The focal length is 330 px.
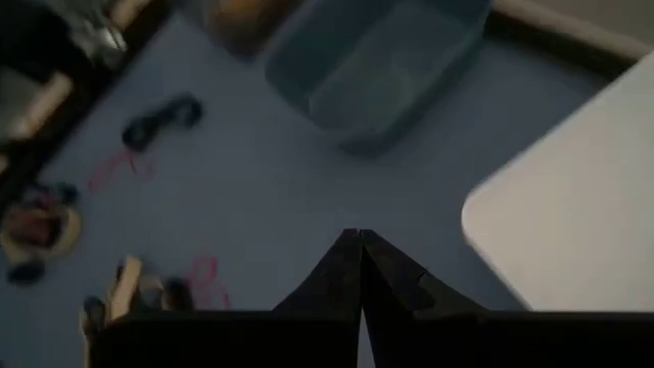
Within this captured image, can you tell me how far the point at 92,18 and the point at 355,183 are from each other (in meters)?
0.52

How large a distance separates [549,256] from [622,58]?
0.20 m

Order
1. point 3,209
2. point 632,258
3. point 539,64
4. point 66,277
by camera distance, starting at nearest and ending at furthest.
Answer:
point 632,258, point 539,64, point 66,277, point 3,209

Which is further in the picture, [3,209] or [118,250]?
[3,209]

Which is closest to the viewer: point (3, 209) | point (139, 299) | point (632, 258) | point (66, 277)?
point (632, 258)

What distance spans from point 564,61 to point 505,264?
0.710 feet

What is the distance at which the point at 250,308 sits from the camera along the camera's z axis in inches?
13.56

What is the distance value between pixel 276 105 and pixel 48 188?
0.44 metres

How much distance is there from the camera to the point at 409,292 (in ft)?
0.21

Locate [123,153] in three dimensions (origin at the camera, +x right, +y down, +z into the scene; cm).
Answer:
(-32.2, -5.0, 51.1)

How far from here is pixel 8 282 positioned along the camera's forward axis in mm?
523

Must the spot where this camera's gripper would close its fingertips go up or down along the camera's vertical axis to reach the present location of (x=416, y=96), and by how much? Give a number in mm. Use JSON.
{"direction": "up", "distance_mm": 96}

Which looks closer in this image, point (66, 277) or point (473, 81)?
point (473, 81)

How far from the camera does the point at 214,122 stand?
45.3 centimetres

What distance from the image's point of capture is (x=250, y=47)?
458 mm

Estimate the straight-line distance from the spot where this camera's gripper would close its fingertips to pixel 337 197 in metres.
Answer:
0.24

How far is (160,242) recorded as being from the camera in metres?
0.42

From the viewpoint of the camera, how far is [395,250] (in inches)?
3.42

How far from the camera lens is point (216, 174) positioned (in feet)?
1.38

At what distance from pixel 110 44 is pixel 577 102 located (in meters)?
0.65

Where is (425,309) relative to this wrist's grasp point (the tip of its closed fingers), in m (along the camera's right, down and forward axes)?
(0.006, 0.003, -0.051)

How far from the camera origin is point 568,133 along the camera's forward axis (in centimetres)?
20.7

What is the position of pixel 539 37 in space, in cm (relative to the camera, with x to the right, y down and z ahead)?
(19.3, -13.8, 30.5)

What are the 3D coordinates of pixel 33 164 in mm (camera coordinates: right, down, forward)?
(-527, -39, 581)

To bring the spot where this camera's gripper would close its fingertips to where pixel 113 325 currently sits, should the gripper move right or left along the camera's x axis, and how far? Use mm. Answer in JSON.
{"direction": "left", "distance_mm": 34}

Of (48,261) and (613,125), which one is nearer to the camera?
(613,125)

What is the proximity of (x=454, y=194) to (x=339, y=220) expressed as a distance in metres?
0.11
